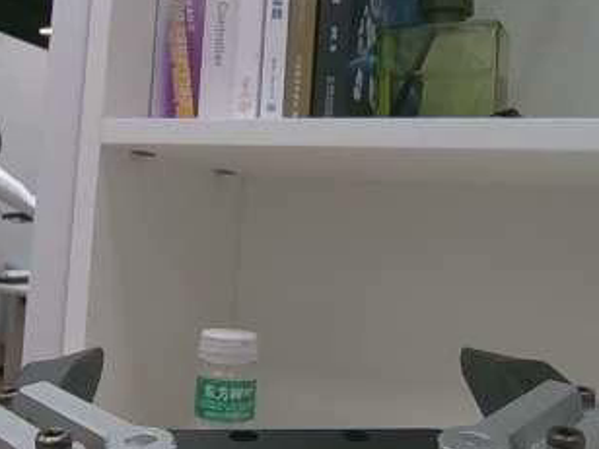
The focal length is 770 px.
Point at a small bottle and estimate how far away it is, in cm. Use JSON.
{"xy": [226, 395], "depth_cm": 50.3}
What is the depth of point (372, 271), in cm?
69.2
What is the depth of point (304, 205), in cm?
72.4
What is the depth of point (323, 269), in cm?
71.1
